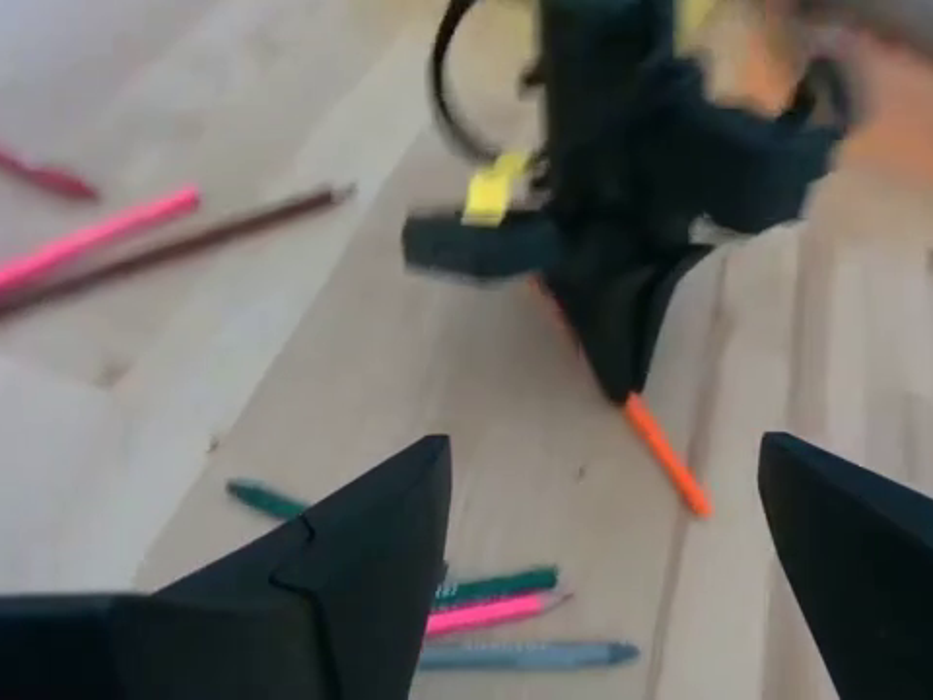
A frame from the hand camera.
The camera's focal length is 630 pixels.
Reading the picture downward from its upper edge, which comes last, the orange pencil seen at (650,430) or the green pencil seen at (537,580)?
Answer:
the green pencil
Would turning the camera to the right make the orange pencil seen at (650,430) drift toward the edge of the frame?
Answer:
no
Suppose the orange pencil seen at (650,430) gets flicked horizontally so it crosses the whole picture before leaving. Does it go left or right?
Answer:
left
